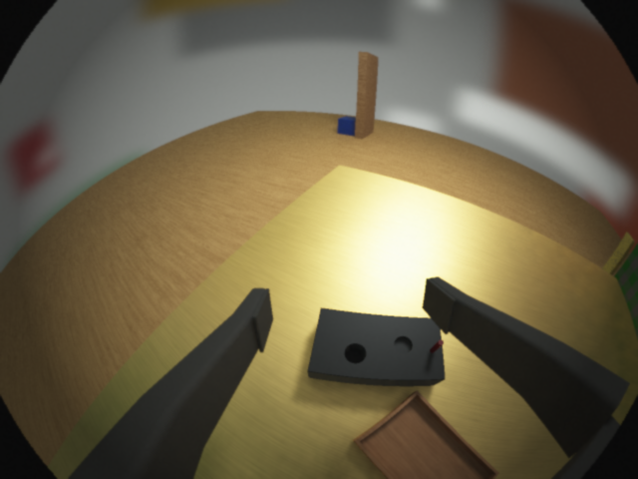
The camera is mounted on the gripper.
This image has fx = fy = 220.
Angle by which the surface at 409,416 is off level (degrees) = 0
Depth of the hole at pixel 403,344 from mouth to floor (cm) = 0.4
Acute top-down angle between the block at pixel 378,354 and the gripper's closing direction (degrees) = 12
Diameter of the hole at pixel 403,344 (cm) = 1.5
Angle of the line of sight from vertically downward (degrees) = 49
